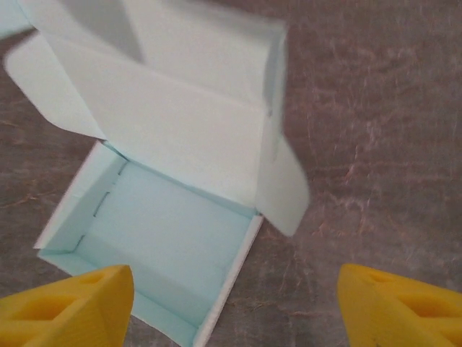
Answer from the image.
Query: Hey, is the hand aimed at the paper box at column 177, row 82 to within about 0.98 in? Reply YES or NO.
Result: NO
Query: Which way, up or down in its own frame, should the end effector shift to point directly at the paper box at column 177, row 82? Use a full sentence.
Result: To aim directly at the paper box at column 177, row 82, the end effector must shift, in its own frame, up.
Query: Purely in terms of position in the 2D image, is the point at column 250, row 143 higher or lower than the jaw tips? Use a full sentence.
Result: In the 2D image, the point at column 250, row 143 appears higher than the jaw tips.
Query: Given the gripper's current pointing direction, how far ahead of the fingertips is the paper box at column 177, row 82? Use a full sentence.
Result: The paper box at column 177, row 82 lies ahead of the gripper tips, along the gripper axis, by 0.074 m.
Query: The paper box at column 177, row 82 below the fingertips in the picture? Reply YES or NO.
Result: NO.
